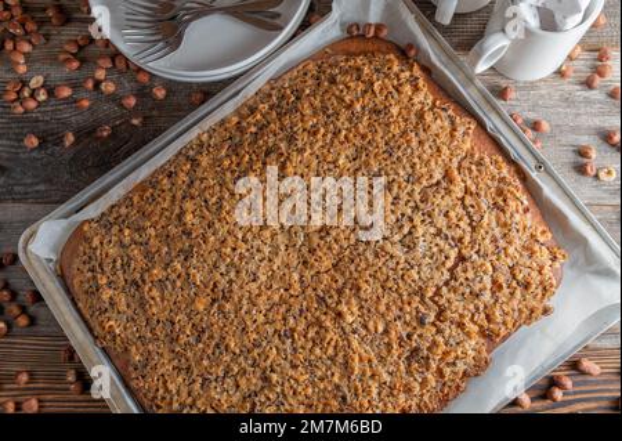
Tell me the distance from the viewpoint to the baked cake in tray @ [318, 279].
about 94.5 cm
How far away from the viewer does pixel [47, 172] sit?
about 108.3 cm
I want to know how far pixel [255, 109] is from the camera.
about 98.3 cm
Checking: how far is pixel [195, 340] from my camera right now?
about 94.5 cm
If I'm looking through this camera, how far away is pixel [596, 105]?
about 107.6 cm
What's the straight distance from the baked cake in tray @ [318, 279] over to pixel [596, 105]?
about 35.1 cm
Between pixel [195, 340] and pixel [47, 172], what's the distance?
about 26.4 cm
